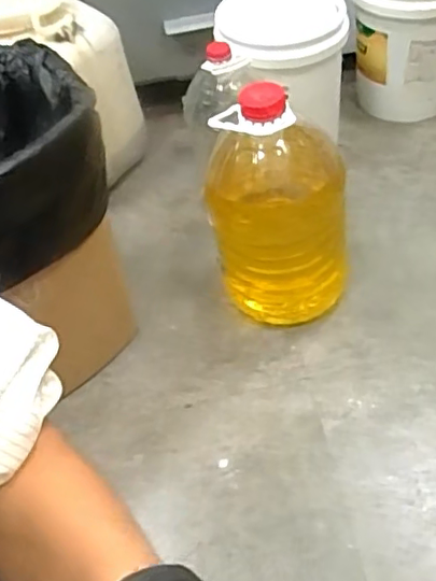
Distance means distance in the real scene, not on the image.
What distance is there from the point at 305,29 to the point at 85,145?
0.638 meters

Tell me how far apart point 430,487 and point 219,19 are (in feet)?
3.427

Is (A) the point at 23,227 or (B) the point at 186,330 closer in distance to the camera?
(A) the point at 23,227

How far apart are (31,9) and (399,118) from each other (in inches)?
37.55

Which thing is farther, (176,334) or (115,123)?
(115,123)

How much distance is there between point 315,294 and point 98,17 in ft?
2.599

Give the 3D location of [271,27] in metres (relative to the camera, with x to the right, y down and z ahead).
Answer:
(0.120, -0.580, 1.330)

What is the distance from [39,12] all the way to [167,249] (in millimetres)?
556

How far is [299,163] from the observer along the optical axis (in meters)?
1.091

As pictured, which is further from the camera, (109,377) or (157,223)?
(157,223)

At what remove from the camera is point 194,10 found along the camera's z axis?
1499mm

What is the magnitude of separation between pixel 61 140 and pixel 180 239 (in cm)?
55.9

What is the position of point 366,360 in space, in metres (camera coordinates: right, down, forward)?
(0.286, 0.132, 1.177)

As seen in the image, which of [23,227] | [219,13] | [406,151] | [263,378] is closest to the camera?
[23,227]

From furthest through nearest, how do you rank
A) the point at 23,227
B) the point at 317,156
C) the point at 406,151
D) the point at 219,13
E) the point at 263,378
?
the point at 406,151 → the point at 219,13 → the point at 263,378 → the point at 317,156 → the point at 23,227

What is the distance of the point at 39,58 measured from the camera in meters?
1.015

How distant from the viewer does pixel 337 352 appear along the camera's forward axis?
47.16 inches

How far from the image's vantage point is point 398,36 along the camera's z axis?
1428 millimetres

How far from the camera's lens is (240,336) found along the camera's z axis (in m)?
1.255

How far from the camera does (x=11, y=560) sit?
336 millimetres

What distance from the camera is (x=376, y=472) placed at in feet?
3.313

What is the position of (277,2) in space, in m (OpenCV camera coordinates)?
(0.137, -0.658, 1.375)

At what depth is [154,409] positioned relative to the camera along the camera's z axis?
118.7 centimetres
